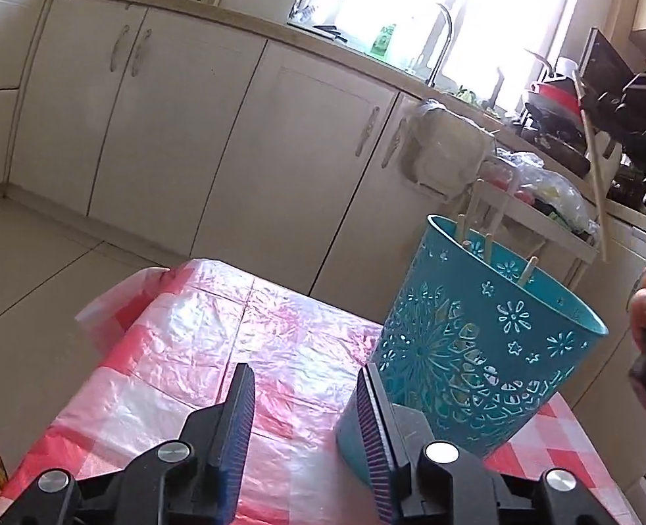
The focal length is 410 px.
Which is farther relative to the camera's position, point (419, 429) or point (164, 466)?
point (419, 429)

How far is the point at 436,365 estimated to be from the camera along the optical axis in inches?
7.86

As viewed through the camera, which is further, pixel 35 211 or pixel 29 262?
pixel 35 211

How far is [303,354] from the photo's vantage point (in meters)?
0.34

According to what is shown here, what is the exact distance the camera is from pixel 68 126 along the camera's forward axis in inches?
40.26

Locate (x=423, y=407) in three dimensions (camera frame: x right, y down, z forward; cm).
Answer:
(5.5, 7.8, 20.6)

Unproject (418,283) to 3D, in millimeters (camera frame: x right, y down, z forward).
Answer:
(53, 11, 218)

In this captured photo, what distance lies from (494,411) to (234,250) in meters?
1.04

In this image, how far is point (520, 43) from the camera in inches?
57.84

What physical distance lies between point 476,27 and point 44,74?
5.476 feet

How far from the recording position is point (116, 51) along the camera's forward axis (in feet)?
3.10

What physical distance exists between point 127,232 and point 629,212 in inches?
60.48

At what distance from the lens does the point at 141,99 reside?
1.00m

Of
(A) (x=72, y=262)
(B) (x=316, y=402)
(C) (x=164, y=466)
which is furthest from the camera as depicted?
(A) (x=72, y=262)

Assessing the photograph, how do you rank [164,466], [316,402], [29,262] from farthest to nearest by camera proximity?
[29,262], [316,402], [164,466]

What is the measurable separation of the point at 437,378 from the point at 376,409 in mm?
117

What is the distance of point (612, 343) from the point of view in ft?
2.85

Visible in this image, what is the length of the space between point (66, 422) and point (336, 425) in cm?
18.2

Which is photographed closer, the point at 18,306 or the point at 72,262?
the point at 18,306

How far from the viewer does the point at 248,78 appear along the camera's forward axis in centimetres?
98.9

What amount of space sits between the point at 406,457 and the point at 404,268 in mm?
1102

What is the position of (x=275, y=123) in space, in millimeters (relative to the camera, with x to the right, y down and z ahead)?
(-124, -372, 1032)

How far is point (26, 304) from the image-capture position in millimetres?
773
